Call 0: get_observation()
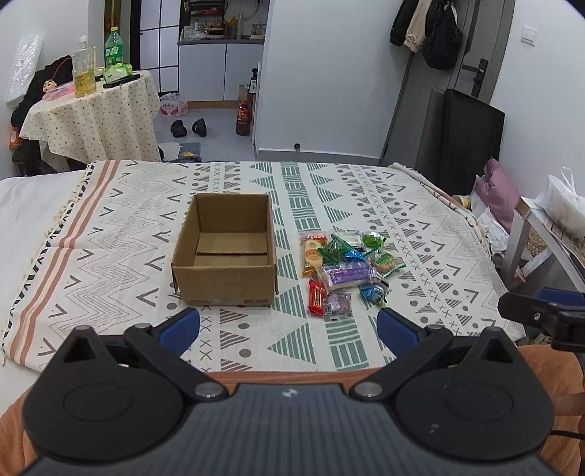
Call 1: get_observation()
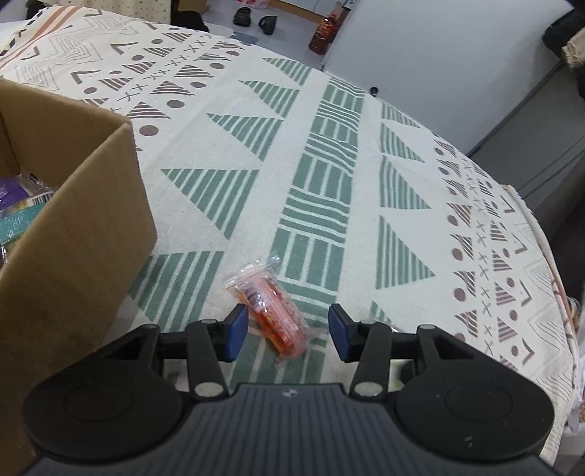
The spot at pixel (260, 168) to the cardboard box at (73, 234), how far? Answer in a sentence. The spot at pixel (260, 168) and the cardboard box at (73, 234) are 17.3 centimetres apart.
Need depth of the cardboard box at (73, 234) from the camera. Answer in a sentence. Judging by eye, the cardboard box at (73, 234) is 6.6 centimetres from the camera.
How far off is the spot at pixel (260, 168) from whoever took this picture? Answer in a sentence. Measured from the camera, the spot at pixel (260, 168) is 22.2 centimetres away.
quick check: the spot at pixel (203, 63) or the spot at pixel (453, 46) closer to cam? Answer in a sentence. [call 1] Of the spot at pixel (203, 63) and the spot at pixel (453, 46), the shallower in depth is the spot at pixel (203, 63).
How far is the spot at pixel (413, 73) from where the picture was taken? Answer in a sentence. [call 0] The scene depth at the spot at pixel (413, 73) is 137.9 centimetres.
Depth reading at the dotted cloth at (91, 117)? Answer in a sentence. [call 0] The camera's distance to the dotted cloth at (91, 117) comes out to 67.0 centimetres.
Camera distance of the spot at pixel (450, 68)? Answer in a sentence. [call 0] The spot at pixel (450, 68) lies at roughly 103.8 centimetres from the camera.
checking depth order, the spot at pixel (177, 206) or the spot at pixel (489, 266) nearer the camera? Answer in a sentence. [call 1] Comparing the spot at pixel (177, 206) and the spot at pixel (489, 266), the smaller distance from the camera belongs to the spot at pixel (177, 206).
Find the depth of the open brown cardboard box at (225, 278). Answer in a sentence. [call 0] The distance from the camera to the open brown cardboard box at (225, 278) is 38.4 centimetres.
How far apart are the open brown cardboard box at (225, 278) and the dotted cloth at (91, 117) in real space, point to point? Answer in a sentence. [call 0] A string stretched from the open brown cardboard box at (225, 278) to the dotted cloth at (91, 117) would measure 80.4 centimetres.
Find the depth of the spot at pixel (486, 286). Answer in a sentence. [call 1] The spot at pixel (486, 286) appears at a camera distance of 25.2 centimetres.
